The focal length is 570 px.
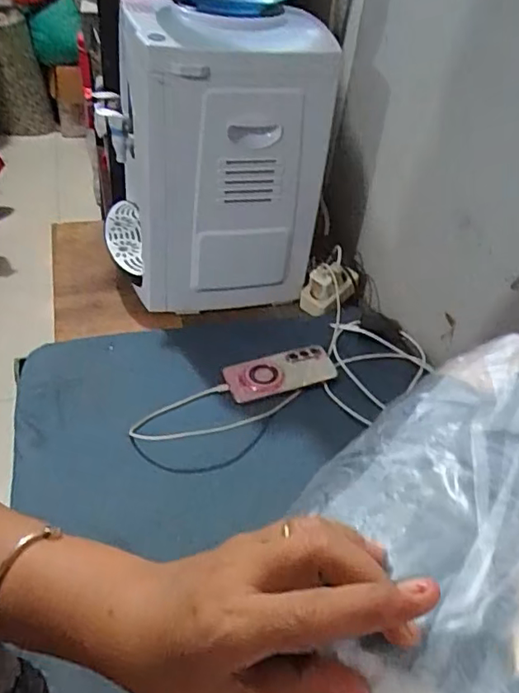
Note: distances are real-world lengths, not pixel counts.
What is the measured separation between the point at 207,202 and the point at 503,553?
27.35 inches

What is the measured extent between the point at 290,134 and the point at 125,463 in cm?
50.8

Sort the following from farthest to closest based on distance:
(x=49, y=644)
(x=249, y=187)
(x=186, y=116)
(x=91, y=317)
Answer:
1. (x=91, y=317)
2. (x=249, y=187)
3. (x=186, y=116)
4. (x=49, y=644)

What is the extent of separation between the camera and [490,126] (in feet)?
3.094

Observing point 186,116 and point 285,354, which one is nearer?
point 186,116

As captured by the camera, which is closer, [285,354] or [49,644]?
[49,644]

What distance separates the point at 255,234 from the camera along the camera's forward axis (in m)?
0.899

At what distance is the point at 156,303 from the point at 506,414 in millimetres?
718

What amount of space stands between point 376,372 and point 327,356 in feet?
0.275

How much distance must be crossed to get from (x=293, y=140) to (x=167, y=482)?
1.674 feet

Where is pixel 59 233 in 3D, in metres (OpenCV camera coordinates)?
(-0.403, -0.228, 1.138)

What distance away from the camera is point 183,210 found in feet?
2.943

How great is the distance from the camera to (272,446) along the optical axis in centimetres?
71.1

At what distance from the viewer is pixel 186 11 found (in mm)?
774

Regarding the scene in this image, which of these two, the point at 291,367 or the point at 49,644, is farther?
the point at 291,367

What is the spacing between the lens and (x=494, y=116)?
910mm

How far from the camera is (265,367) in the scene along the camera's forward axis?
0.847 meters

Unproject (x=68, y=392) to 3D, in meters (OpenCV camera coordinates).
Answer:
(-0.275, 0.066, 0.812)

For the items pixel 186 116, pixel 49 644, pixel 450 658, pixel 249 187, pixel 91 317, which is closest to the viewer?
pixel 450 658

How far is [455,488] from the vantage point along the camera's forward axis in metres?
0.294

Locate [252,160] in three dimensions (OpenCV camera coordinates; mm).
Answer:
(-10, -269, 816)

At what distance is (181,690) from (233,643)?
0.149 feet

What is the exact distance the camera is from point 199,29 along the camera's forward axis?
760mm
